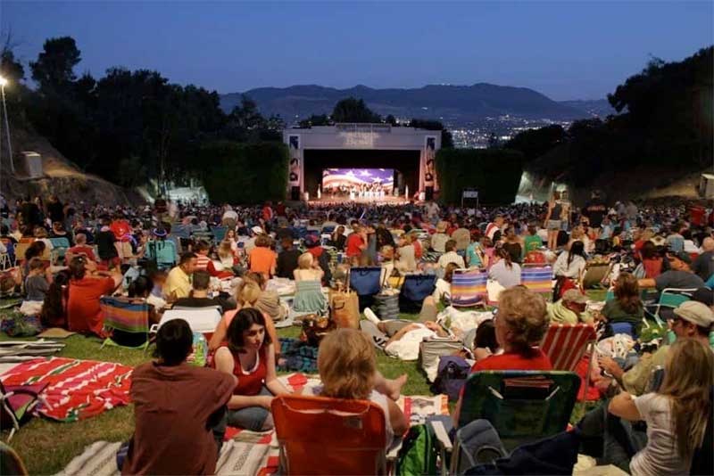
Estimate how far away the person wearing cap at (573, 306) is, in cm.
540.6
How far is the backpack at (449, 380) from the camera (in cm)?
478.9
